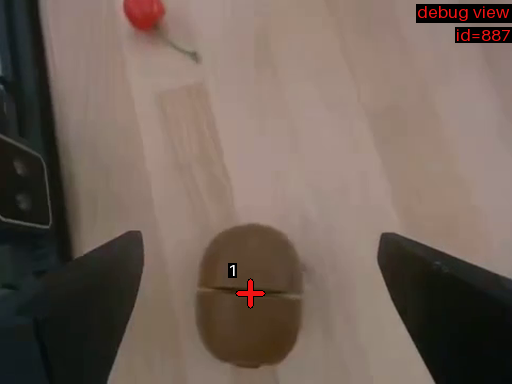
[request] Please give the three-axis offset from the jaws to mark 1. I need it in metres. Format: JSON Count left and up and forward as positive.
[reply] {"left_m": 0.004, "up_m": -0.046, "forward_m": 0.038}
